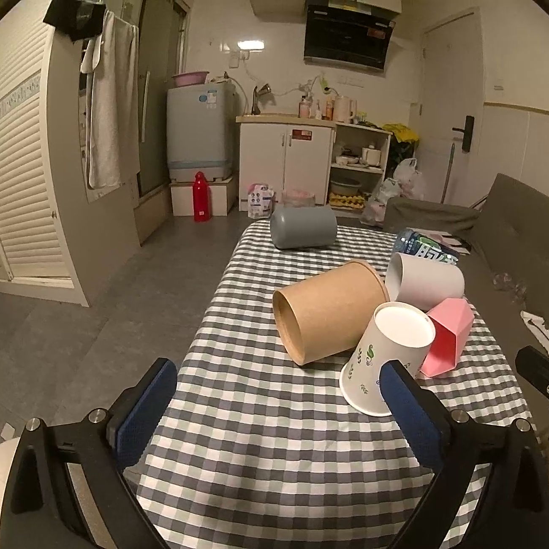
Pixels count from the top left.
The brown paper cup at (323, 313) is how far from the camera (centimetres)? Somewhere near 20 centimetres.
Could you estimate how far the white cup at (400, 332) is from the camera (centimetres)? Roughly 18 centimetres.
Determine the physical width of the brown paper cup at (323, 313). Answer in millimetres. roughly 71 millimetres
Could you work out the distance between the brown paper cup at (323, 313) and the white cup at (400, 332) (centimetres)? About 6 centimetres.
